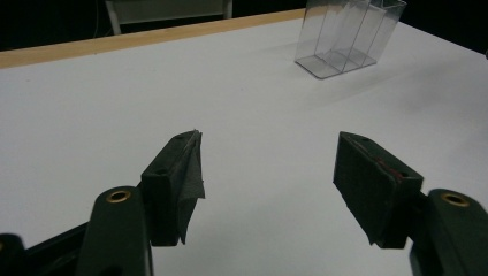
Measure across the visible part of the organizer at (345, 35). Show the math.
Real size ~ 13.2 cm
Edges: (298, 39), (388, 39)
Size in the image = 388 - 298 = 90 px
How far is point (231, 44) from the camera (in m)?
0.40
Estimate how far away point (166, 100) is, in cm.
28.0
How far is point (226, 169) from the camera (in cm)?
21.8
